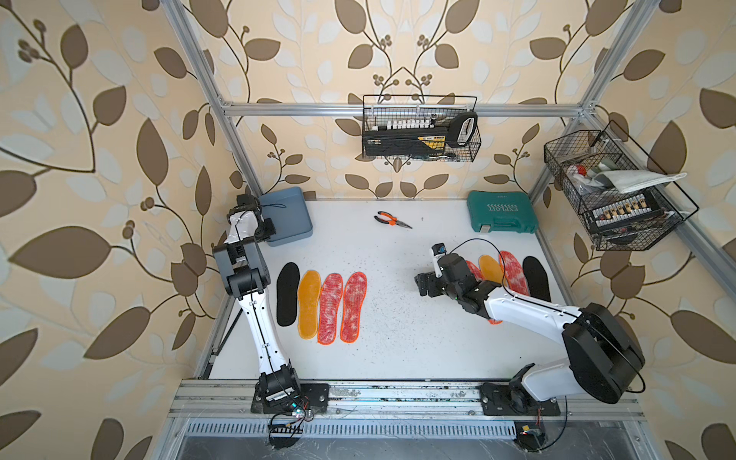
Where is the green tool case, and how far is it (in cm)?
(489, 211), 112.9 cm
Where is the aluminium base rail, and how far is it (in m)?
(188, 399), 0.764 m
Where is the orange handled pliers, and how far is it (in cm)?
(393, 221), 114.3 cm
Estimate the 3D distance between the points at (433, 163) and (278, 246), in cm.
69.3
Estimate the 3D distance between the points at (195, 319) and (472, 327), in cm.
84.2
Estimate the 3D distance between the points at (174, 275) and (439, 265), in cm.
69.4
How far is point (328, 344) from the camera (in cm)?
85.3
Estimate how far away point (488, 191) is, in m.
1.19
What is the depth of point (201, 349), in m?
0.88
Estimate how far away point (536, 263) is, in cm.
102.5
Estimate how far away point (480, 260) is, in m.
1.03
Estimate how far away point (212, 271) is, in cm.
92.8
